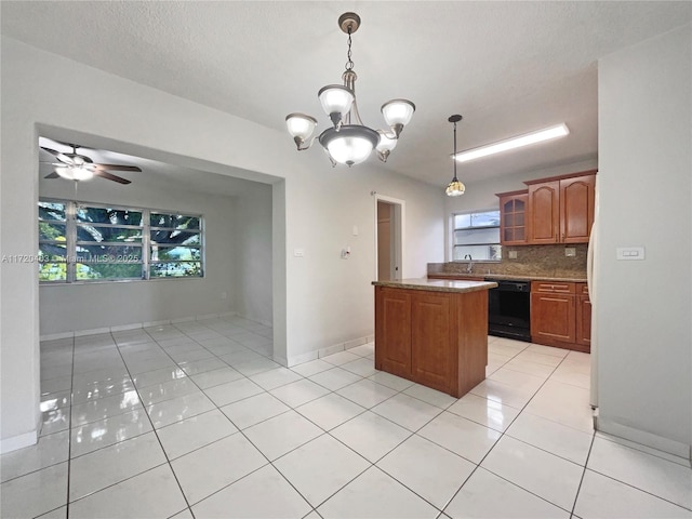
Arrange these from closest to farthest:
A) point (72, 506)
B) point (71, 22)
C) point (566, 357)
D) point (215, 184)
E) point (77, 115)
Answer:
point (72, 506) → point (71, 22) → point (77, 115) → point (566, 357) → point (215, 184)

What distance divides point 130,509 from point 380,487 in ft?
4.06

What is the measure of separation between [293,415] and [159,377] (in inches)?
67.0

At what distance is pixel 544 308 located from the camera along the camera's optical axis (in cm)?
392

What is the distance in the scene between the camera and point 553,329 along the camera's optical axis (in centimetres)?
383

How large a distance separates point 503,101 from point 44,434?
4.50 metres

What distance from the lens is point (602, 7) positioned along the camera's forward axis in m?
1.61

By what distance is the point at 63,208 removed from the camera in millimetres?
4430

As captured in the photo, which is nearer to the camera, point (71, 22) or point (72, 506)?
point (72, 506)

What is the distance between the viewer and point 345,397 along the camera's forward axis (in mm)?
2473

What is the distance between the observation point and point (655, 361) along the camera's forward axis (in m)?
1.80

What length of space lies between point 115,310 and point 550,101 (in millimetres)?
6676

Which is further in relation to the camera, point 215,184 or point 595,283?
point 215,184

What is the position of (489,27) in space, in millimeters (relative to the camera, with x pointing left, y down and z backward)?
(-891, -1442, -1739)

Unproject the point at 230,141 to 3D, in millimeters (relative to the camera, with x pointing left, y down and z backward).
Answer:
(1145, -1177, -2781)

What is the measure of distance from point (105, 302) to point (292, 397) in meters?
4.23

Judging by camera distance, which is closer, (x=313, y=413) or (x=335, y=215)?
(x=313, y=413)

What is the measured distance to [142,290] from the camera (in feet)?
16.6

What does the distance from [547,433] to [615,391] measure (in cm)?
55

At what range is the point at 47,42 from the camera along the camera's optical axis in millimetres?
1861

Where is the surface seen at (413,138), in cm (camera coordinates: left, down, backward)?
(-81, -145, -336)

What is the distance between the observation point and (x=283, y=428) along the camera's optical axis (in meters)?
2.02

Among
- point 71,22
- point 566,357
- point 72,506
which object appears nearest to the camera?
point 72,506
